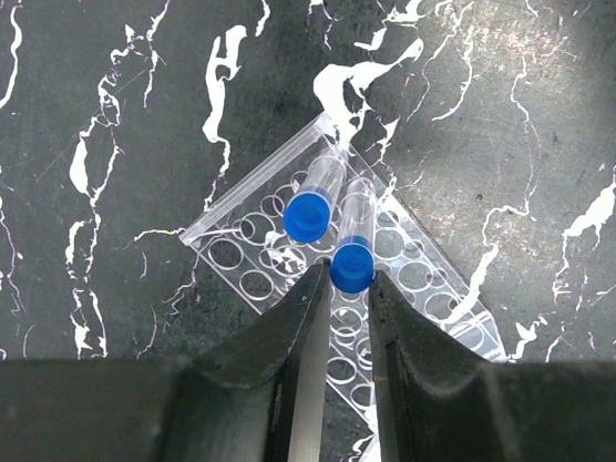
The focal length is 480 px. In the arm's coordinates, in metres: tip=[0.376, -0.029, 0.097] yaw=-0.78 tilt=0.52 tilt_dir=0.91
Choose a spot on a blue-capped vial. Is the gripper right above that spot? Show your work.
Blue-capped vial: pixel (351, 264)
Going straight down, the gripper lands at: (347, 276)
Offset right in the picture ≈ 0.002 m
Offset up in the picture ≈ 0.009 m
Picture right, in the arm's axes = (cos(yaw), sin(yaw)) = (cos(-0.78), sin(-0.78)) = (0.711, -0.703)
Picture up, in the arm's axes = (-sin(yaw), cos(yaw)) = (0.703, 0.711)
Move = offset right × picture right + offset up × picture up = 0.002 × (0.711, -0.703) + 0.009 × (0.703, 0.711) = (0.008, 0.005) m
Goal = tip + move = (0.376, -0.029) + (0.008, 0.005) = (0.384, -0.024) m
Distance to move = √(0.008² + 0.005²) = 0.009 m
Lined up (within 0.02 m)? 0.009 < 0.02, so yes
